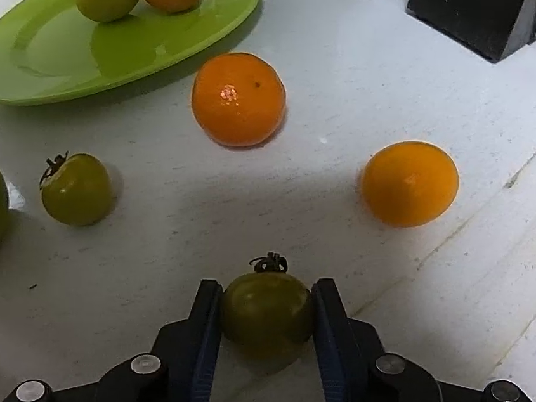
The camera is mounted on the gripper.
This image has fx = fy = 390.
Looking at the picture, what's the actual width of the small dark green tomato at <267, 312>? No need to be exact. Tell me briefly. Looks like 3 centimetres.
So how far away from us is the small dark green tomato at <267, 312> in this picture? No need to be exact. Tell me briefly. That's 10 centimetres.
